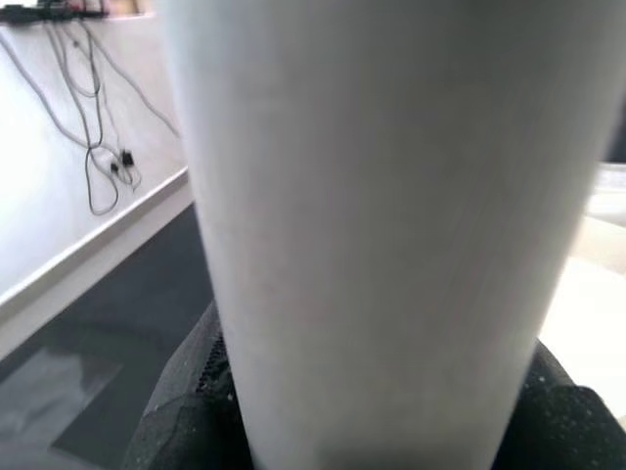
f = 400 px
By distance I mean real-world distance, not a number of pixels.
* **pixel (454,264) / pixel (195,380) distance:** 0.04 metres.
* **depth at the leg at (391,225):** 0.04 metres.
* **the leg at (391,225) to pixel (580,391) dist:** 0.04 metres.
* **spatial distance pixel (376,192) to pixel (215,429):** 0.04 metres.
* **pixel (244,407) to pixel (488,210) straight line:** 0.05 metres.
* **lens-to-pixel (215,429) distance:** 0.06 metres.
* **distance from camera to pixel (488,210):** 0.04 metres.
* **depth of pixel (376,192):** 0.04 metres.
